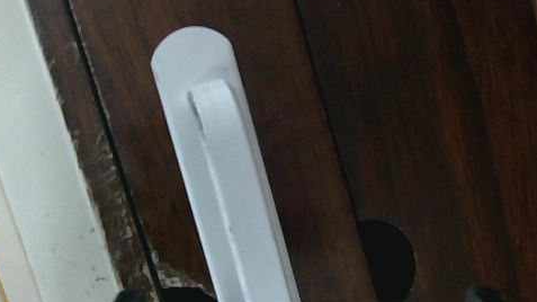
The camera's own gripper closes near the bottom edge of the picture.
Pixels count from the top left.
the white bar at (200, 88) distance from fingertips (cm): 7
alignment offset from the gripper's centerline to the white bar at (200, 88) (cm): 3 to the left and 6 up
